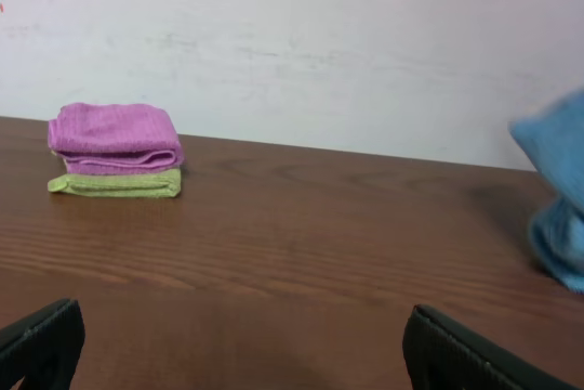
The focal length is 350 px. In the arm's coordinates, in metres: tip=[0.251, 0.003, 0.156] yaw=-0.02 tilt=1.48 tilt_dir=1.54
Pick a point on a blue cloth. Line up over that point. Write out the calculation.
Blue cloth: pixel (549, 134)
Spot straight below the gripper: below the image
Gap right in the image ≈ 0.303 m
Gap up in the image ≈ 0.255 m
Image right, in the arm's axes = (cos(yaw), sin(yaw)) = (cos(-0.02), sin(-0.02)) = (1.000, -0.020)
Image up, in the arm's axes = (-sin(yaw), cos(yaw)) = (0.020, 1.000)
Move = gap right * image right + gap up * image up = 0.303 * (1.000, -0.020) + 0.255 * (0.020, 1.000) = (0.308, 0.249) m
Target = tip + move = (0.251, 0.003) + (0.308, 0.249) = (0.559, 0.252) m
Length of the move = sqrt(0.308^2 + 0.249^2) = 0.396 m
Lined up to begin with (within 0.02 m)? 0.396 >= 0.02, so no
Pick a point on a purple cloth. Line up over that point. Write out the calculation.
Purple cloth: pixel (115, 139)
Spot straight below the gripper: below the image
Gap right in the image ≈ -0.146 m
Gap up in the image ≈ 0.341 m
Image right, in the arm's axes = (cos(yaw), sin(yaw)) = (cos(-0.02), sin(-0.02)) = (1.000, -0.020)
Image up, in the arm's axes = (-sin(yaw), cos(yaw)) = (0.020, 1.000)
Move = gap right * image right + gap up * image up = -0.146 * (1.000, -0.020) + 0.341 * (0.020, 1.000) = (-0.139, 0.344) m
Target = tip + move = (0.251, 0.003) + (-0.139, 0.344) = (0.112, 0.347) m
Length of the move = sqrt((-0.139)^2 + 0.344^2) = 0.371 m
Lined up to begin with (within 0.02 m)? 0.371 >= 0.02, so no
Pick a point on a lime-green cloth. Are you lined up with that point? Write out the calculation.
Lime-green cloth: pixel (156, 184)
Spot straight below the gripper: below the image
Gap right in the image ≈ -0.092 m
Gap up in the image ≈ 0.319 m
Image right, in the arm's axes = (cos(yaw), sin(yaw)) = (cos(-0.02), sin(-0.02)) = (1.000, -0.020)
Image up, in the arm's axes = (-sin(yaw), cos(yaw)) = (0.020, 1.000)
Move = gap right * image right + gap up * image up = -0.092 * (1.000, -0.020) + 0.319 * (0.020, 1.000) = (-0.086, 0.321) m
Target = tip + move = (0.251, 0.003) + (-0.086, 0.321) = (0.165, 0.324) m
Length of the move = sqrt((-0.086)^2 + 0.321^2) = 0.332 m
Lined up (within 0.02 m)? 0.332 >= 0.02, so no
